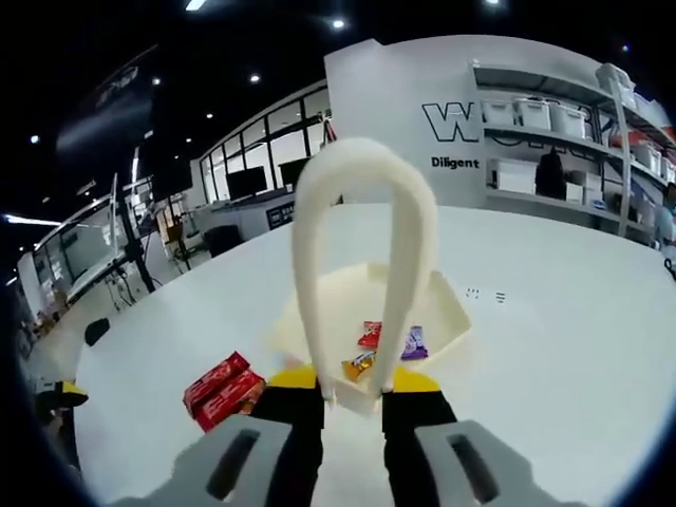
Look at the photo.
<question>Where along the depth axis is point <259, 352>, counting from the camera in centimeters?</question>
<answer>23.9 centimeters.</answer>
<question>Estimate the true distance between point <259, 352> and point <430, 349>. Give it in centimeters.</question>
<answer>19.6 centimeters.</answer>
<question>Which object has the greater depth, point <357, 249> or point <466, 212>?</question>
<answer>Point <466, 212>.</answer>
